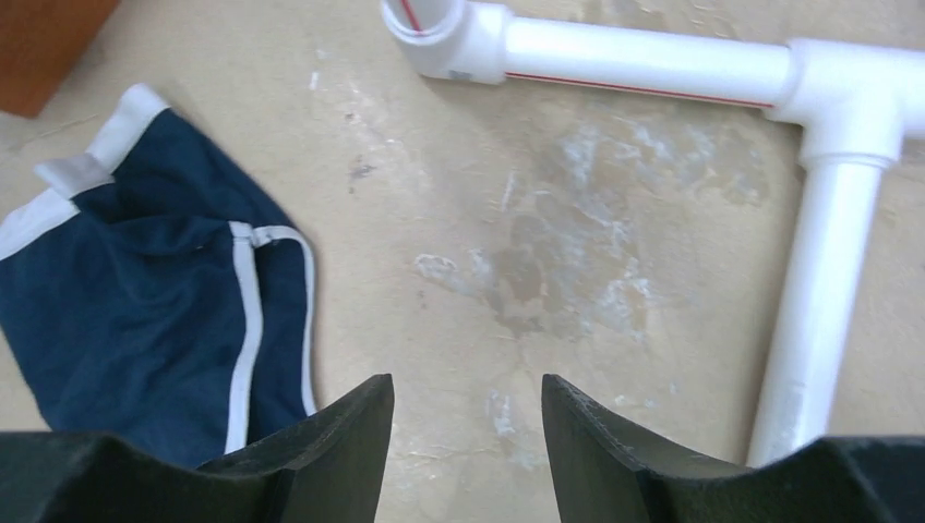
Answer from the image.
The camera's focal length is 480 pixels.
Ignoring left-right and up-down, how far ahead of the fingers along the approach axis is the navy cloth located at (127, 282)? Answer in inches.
3.4 inches

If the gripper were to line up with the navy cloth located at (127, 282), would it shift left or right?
left

